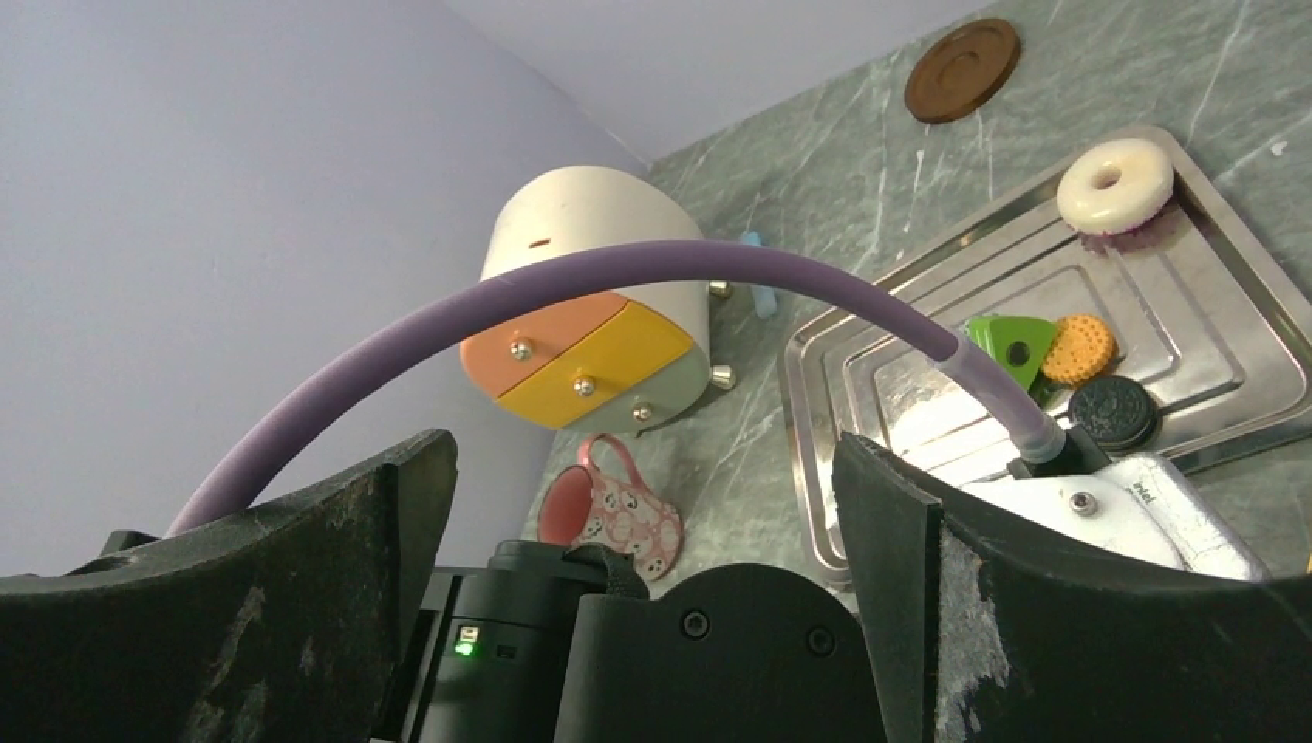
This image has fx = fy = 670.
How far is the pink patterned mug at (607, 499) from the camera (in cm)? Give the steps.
Physical size: about 13.4 cm
Edge pixels: (554, 480), (681, 527)
Size in the image = sqrt((681 - 554)^2 + (527 - 480)^2) = 135 px
Distance from the camera = focal length * physical size / size in the image = 670 * 13.4 / 135 = 66.5 cm
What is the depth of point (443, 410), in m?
0.87
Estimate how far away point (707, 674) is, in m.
0.14
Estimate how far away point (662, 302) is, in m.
0.61
